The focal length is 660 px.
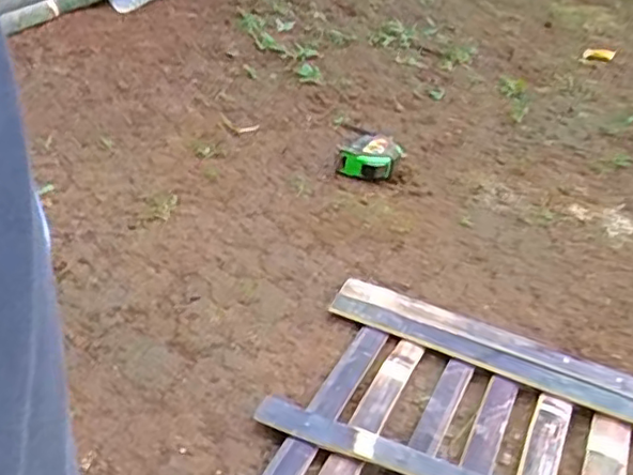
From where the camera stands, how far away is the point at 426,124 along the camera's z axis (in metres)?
1.062

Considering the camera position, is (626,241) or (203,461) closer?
(203,461)

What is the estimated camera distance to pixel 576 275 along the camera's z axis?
29.07 inches

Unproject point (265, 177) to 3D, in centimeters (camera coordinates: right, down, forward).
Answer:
(-6.6, -7.8, 85.7)

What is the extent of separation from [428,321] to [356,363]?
8.8 cm

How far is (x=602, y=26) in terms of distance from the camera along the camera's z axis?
149.4 centimetres

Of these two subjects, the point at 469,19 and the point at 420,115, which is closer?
the point at 420,115

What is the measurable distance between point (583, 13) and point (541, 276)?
1.050 meters

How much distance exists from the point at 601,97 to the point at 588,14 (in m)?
0.496

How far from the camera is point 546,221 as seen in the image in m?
0.822

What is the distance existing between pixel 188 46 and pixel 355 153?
1.704 feet

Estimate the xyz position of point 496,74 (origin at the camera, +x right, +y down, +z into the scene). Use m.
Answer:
(0.343, -0.310, 1.256)

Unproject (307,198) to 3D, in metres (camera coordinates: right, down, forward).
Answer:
(-0.011, -0.049, 0.824)

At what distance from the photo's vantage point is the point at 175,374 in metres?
0.569

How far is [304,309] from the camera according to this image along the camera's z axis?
2.135ft

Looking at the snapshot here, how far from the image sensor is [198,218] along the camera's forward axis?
766 millimetres

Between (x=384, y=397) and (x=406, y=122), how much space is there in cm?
59.8

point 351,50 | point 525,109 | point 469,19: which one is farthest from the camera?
point 469,19

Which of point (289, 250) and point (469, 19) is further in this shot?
point (469, 19)

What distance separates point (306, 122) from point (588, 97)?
1.603 feet

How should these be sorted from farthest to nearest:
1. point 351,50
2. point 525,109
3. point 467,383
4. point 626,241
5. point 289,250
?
point 351,50 → point 525,109 → point 626,241 → point 289,250 → point 467,383

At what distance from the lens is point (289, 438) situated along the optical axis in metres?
0.507

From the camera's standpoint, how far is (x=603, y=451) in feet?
1.752
